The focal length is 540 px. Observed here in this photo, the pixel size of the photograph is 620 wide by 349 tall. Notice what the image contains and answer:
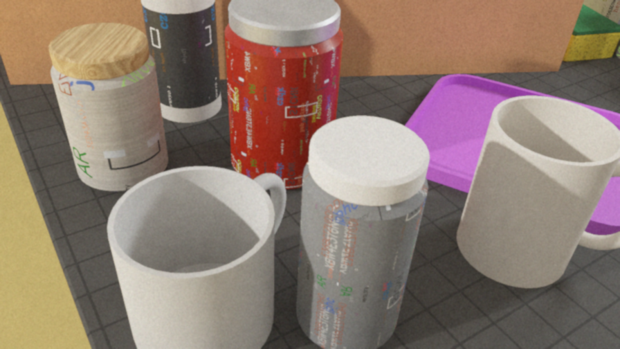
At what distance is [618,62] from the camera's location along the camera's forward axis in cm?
65.9

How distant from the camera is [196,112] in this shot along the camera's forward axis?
1.657ft

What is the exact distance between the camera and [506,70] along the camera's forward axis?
62.1cm

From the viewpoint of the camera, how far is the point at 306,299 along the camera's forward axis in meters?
0.306

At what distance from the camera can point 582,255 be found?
39.5 centimetres

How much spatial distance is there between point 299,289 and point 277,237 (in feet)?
0.277

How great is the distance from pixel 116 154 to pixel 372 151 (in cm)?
22.2

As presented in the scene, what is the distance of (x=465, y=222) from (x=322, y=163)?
0.174 metres

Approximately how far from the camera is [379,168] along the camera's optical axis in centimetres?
24.7

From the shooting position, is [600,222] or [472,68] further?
[472,68]

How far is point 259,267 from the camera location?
27.7cm

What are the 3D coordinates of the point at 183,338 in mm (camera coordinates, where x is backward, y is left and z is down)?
(-281, 66, 85)

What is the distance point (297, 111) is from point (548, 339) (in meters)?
0.221

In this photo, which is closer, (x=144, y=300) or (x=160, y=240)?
(x=144, y=300)

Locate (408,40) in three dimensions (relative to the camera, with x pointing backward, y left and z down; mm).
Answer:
(-581, -106, -144)

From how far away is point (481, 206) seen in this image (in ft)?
1.171

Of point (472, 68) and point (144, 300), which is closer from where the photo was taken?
point (144, 300)
